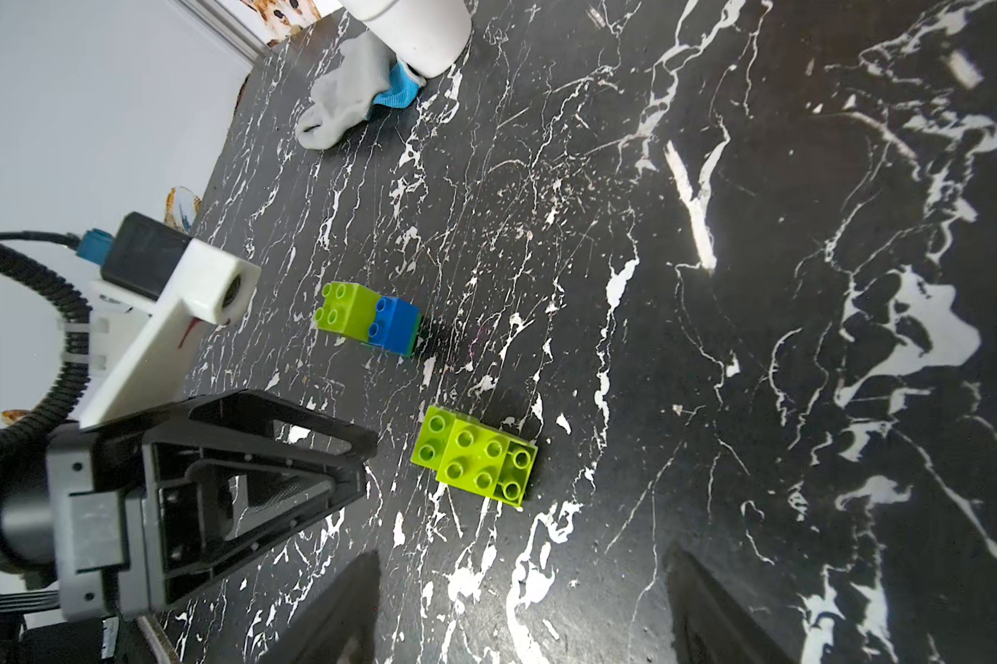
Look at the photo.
(1) Distance the end effector must still advance to draw even with the lime-green brick at pixel (480, 459)? Spell it out.
Solution: four inches
(2) Tell me how much farther the gripper must advance to line up with the blue brick at pixel (391, 331). Spell it out.
Solution: seven inches
(3) lateral offset of the lime-green brick at pixel (480, 459) from the gripper fingers? Spell it out.
Solution: left one inch
(4) Does the ray from the fingers go within 2 inches of the blue brick at pixel (391, 331)? (Y/N)
Solution: N
